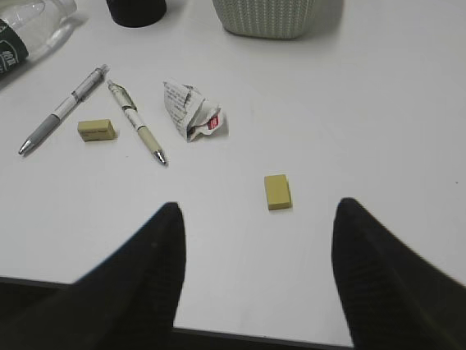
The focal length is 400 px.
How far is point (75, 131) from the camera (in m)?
0.441
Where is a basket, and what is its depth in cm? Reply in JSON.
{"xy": [271, 2], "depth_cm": 47.7}
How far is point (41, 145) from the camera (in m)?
0.431
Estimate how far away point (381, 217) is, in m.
0.370
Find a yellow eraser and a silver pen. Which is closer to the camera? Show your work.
Yellow eraser: pixel (276, 183), depth ≈ 38.3 cm
Silver pen: pixel (80, 93), depth ≈ 46.7 cm
Comparison: 38.3 < 46.7
Answer: yellow eraser
